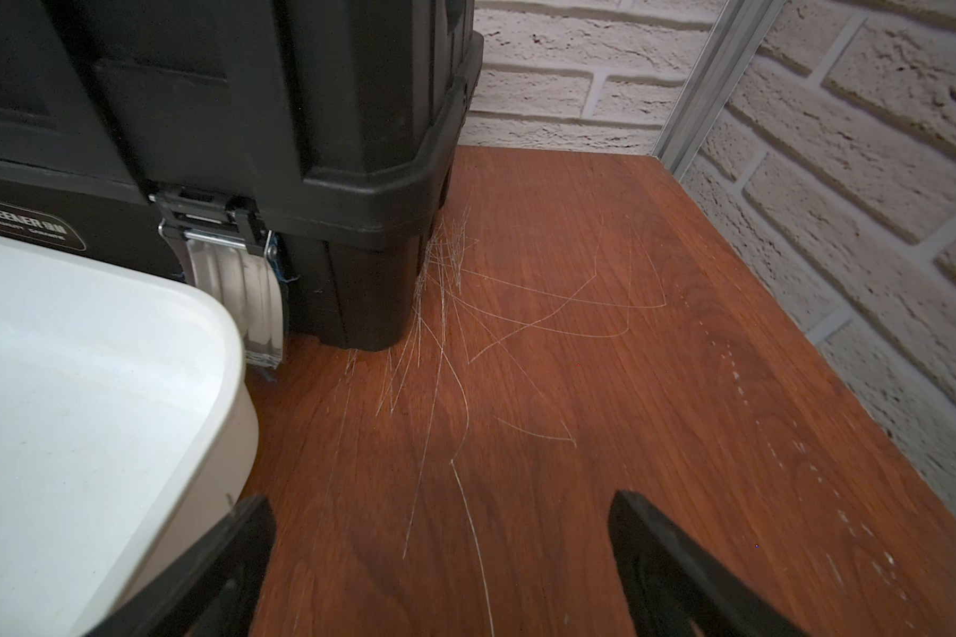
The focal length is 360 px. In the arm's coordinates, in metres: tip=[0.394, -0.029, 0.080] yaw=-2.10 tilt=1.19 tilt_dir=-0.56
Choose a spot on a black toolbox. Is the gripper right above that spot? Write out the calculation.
Black toolbox: pixel (282, 110)
Where the gripper would land: (432, 564)
Gap right in the picture ≈ -0.053 m
Gap up in the picture ≈ 0.083 m
Picture right, in the arm's axes = (cos(yaw), sin(yaw)) = (cos(-2.10), sin(-2.10)) = (-0.505, -0.863)
Picture up, in the arm's axes = (-sin(yaw), cos(yaw)) = (0.863, -0.505)
Move = gap right × picture right + gap up × picture up = -0.053 × (-0.505, -0.863) + 0.083 × (0.863, -0.505) = (0.098, 0.004) m
New position = tip + move = (0.394, -0.029) + (0.098, 0.004) = (0.492, -0.025) m
Length of the move = √(0.098² + 0.004²) = 0.098 m
Lined up (within 0.02 m)? 0.098 ≥ 0.02, so no
